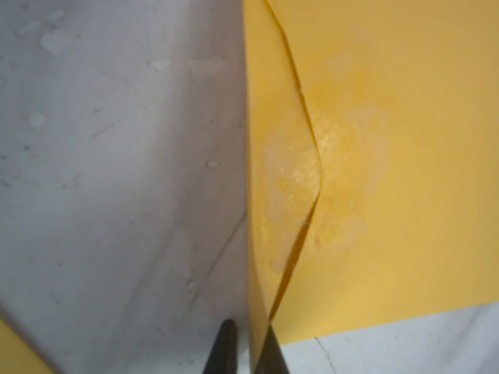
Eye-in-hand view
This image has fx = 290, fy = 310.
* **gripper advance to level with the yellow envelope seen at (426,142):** 1 inch
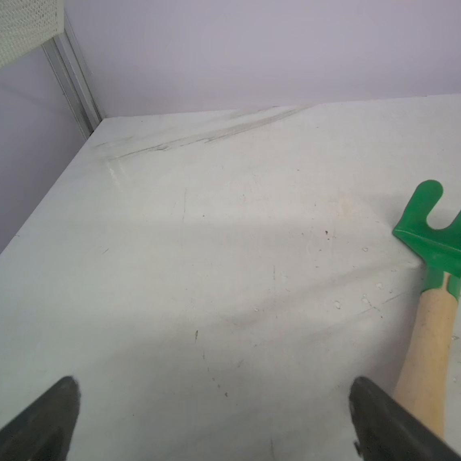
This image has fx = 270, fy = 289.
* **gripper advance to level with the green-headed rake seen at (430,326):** 2 inches
